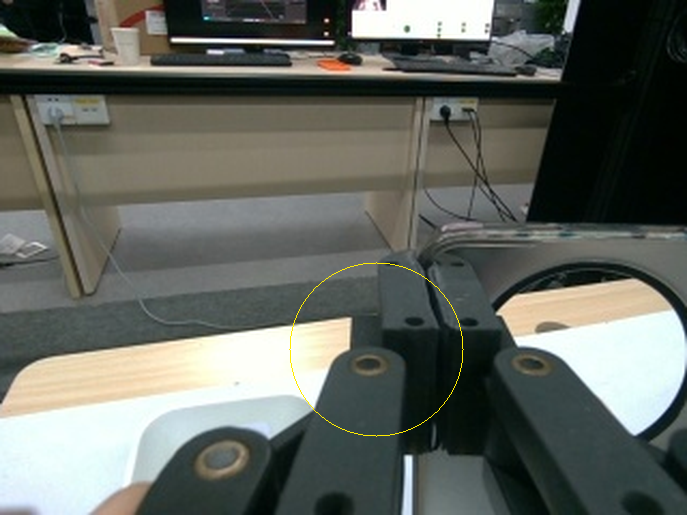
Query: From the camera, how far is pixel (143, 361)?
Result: 0.47 m
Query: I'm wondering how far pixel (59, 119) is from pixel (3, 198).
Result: 0.32 m
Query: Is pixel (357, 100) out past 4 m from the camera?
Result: no
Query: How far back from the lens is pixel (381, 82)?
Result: 1.10 m
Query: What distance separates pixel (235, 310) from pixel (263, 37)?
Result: 1.02 m
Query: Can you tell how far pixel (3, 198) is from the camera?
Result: 1.50 m
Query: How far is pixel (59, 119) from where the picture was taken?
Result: 1.41 m
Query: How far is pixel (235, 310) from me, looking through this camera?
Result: 1.65 m
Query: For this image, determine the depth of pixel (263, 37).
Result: 1.78 m
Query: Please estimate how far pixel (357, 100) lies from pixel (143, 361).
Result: 1.29 m
